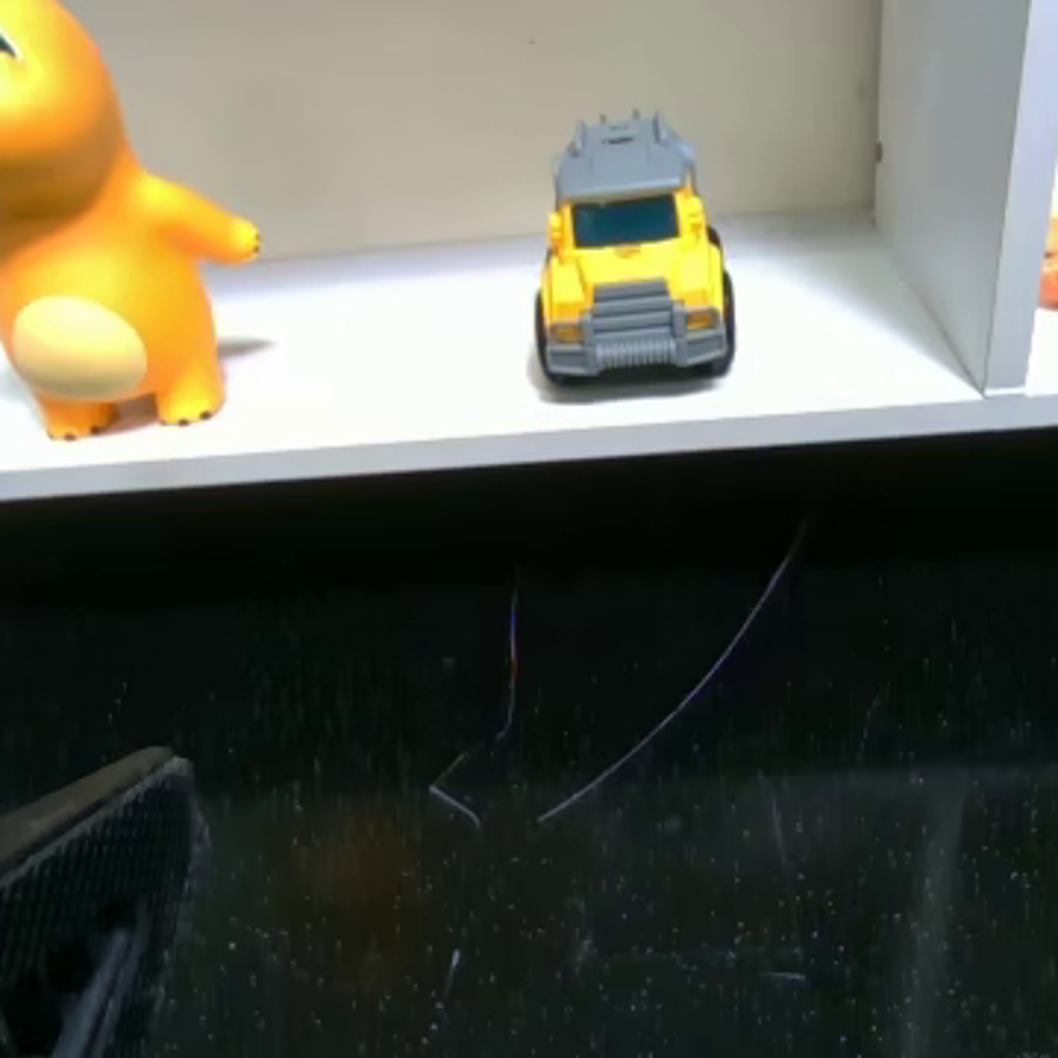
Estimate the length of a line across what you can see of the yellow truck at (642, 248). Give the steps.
True size ≈ 5.5 cm
Edges: (548, 248), (721, 248)
Apparent size = 721 - 548 = 173 px
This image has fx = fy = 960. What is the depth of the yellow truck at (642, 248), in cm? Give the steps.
Depth = focal length × true size / apparent size = 960 × 5.5 / 173 = 30.5 cm
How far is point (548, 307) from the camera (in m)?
0.297
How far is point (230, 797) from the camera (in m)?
0.312
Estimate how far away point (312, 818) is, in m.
0.301
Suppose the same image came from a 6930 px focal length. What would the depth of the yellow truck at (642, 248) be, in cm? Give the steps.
Depth = focal length × true size / apparent size = 6930 × 5.5 / 173 = 220.3 cm
